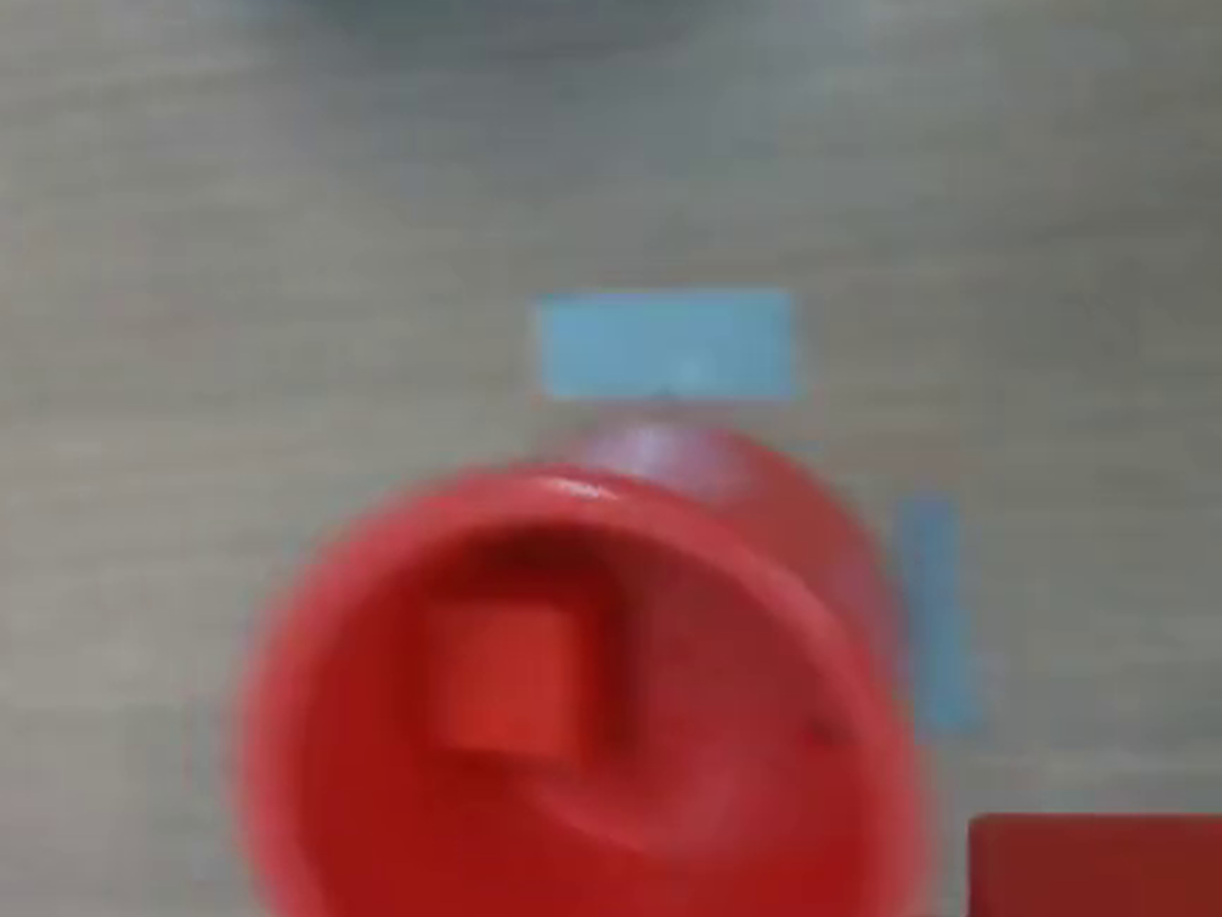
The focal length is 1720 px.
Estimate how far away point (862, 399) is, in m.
0.290
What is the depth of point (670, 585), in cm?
29.7
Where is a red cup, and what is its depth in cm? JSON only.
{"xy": [582, 802], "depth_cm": 31.0}
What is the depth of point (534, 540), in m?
0.291
